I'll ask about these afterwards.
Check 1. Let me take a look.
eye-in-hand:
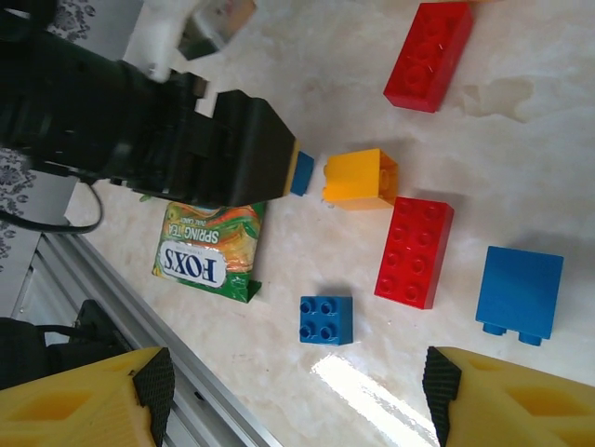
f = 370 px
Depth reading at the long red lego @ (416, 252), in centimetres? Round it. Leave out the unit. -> 22
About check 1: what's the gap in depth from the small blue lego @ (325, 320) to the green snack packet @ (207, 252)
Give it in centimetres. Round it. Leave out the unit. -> 7
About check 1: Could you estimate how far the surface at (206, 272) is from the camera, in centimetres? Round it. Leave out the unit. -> 31
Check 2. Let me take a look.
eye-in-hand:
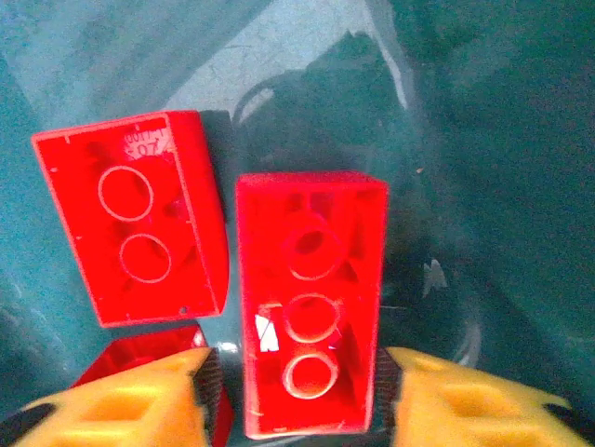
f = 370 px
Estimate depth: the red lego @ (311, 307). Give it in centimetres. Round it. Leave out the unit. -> 9
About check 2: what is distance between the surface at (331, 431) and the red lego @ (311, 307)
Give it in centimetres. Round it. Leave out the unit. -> 4
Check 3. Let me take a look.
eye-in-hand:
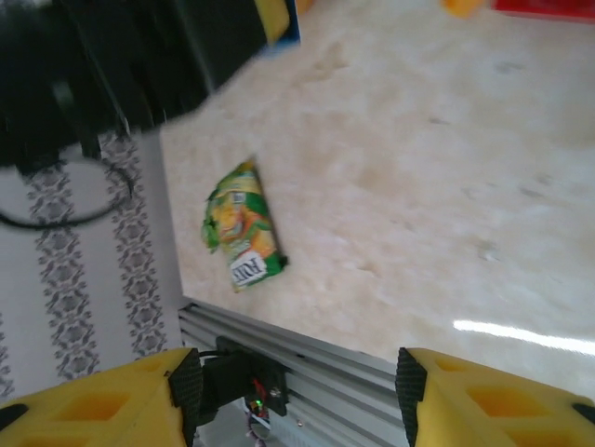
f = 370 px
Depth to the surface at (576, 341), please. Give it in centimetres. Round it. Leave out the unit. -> 21
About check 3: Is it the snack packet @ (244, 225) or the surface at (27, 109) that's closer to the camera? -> surface at (27, 109)
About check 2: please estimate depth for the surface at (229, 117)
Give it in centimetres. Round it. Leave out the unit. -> 10
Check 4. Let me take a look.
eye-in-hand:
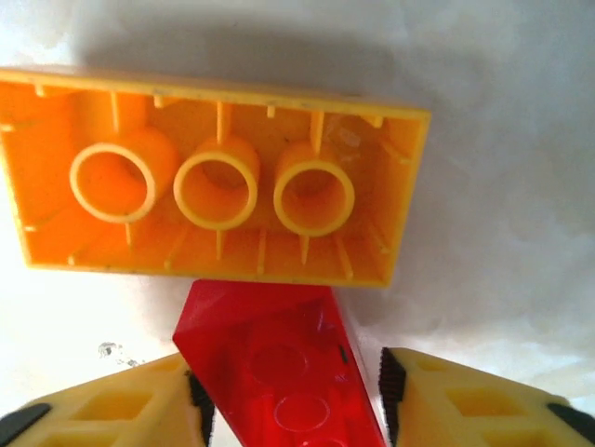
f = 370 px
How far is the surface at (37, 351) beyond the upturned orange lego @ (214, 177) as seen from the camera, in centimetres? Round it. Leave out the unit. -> 3
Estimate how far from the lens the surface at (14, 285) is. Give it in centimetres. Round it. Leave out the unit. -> 9
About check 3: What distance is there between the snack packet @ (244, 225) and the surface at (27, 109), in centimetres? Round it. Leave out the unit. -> 32
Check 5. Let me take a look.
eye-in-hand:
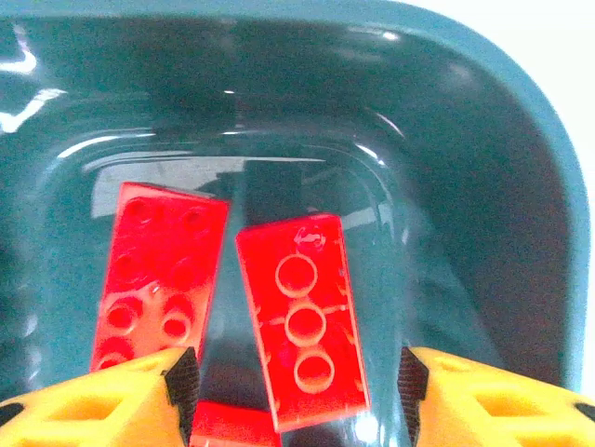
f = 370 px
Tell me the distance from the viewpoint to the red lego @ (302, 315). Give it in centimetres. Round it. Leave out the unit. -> 11
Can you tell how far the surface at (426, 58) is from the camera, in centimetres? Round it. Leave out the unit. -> 8
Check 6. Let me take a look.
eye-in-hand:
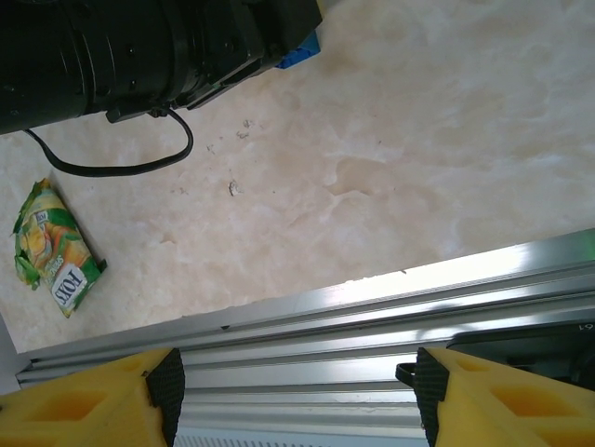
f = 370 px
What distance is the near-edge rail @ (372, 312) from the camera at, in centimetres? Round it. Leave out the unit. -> 28
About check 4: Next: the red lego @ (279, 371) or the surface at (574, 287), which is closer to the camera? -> red lego @ (279, 371)
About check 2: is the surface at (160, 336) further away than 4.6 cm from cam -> Yep
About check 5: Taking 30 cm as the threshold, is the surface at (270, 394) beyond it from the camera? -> Nope
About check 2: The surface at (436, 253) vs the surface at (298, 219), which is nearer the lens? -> surface at (298, 219)
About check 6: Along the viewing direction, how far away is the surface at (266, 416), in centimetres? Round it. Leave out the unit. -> 37
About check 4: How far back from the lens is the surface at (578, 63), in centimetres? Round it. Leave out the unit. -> 7
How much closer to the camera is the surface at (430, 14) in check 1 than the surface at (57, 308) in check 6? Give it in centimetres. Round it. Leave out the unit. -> 32
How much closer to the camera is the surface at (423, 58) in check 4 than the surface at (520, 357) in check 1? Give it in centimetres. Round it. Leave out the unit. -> 12
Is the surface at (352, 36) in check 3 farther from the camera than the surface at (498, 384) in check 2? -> Yep
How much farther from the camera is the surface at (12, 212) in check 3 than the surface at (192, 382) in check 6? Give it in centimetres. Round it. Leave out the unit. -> 23
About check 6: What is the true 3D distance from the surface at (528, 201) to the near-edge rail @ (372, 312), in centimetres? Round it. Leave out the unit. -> 13
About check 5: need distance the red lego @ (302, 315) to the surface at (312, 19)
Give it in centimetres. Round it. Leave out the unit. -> 8
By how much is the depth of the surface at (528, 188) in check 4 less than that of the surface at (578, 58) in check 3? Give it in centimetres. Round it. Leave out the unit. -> 10
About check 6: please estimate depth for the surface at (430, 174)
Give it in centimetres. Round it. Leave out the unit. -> 23
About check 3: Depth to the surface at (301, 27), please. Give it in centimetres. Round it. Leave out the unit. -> 36
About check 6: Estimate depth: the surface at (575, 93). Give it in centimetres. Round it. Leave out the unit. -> 19
